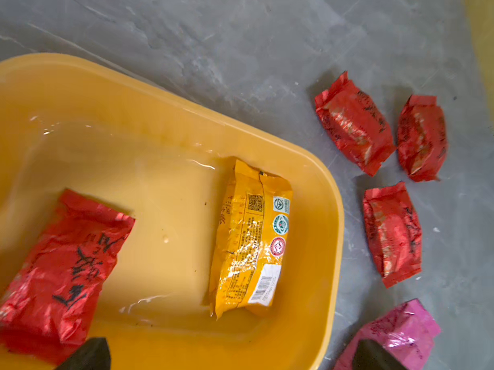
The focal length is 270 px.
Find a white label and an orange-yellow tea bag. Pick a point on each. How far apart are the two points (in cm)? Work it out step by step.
White label: at (261, 298), depth ~ 22.5 cm
Orange-yellow tea bag: at (253, 229), depth ~ 20.6 cm
Offset across the image ~ 5.6 cm
Depth offset = 22.5 - 20.6 = 1.9 cm
Distance = sqrt(offset across the image**2 + depth offset**2) = sqrt(5.6**2 + 1.9**2) = 5.9 cm
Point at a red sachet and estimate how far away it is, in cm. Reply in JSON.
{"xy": [38, 321], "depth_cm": 15.1}
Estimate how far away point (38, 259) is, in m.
0.156
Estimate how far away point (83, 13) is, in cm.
21.6
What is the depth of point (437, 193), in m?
0.359
